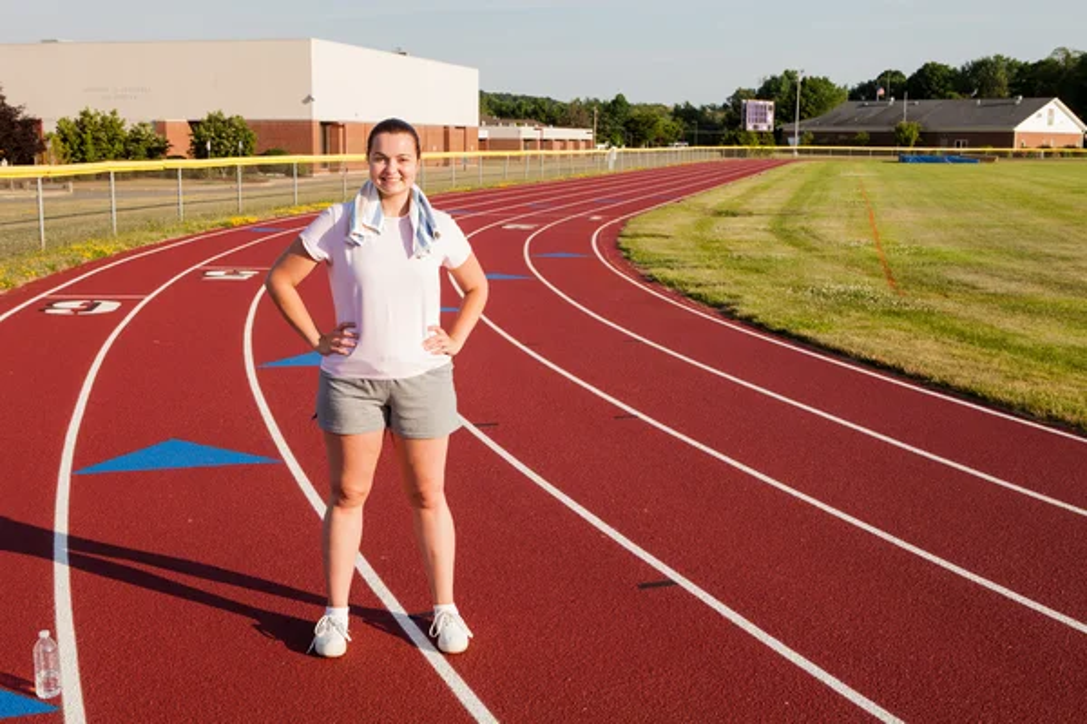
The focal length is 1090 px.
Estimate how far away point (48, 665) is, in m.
4.129
